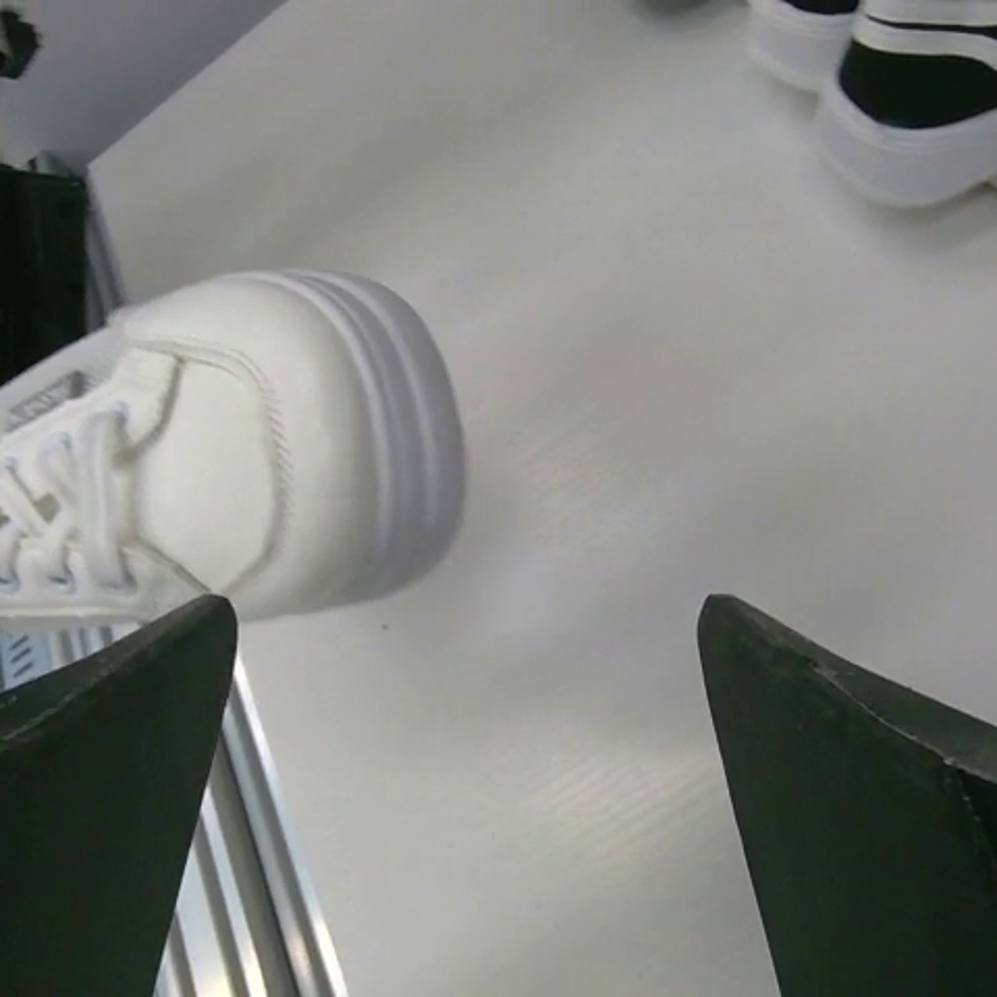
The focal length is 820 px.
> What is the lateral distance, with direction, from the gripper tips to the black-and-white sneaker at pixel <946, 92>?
18.4 cm right
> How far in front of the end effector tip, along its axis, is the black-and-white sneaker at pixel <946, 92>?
24.4 cm
